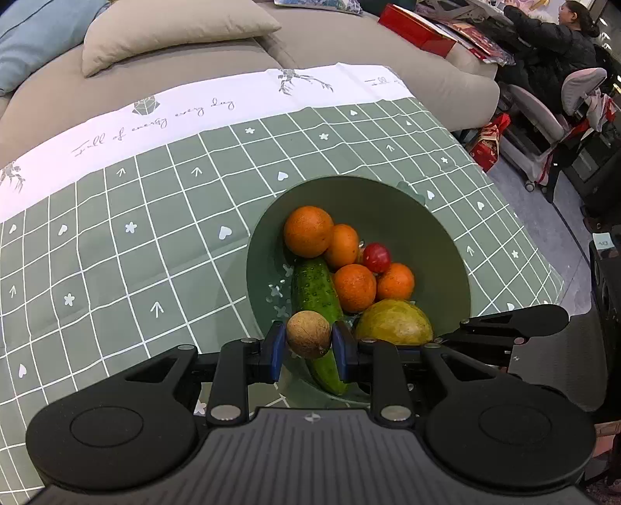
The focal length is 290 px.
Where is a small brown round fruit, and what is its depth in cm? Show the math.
Position in the image: (308, 335)
Opposite edges: (308, 310), (308, 359)
Size in the image = 359 − 310 = 49 px
Actual size ≈ 2.6 cm
Distance from the camera = focal length × actual size / size in the image = 290 × 2.6 / 49 = 15.4 cm
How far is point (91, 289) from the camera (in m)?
0.232
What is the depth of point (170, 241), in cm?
27.6
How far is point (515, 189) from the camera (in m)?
1.161
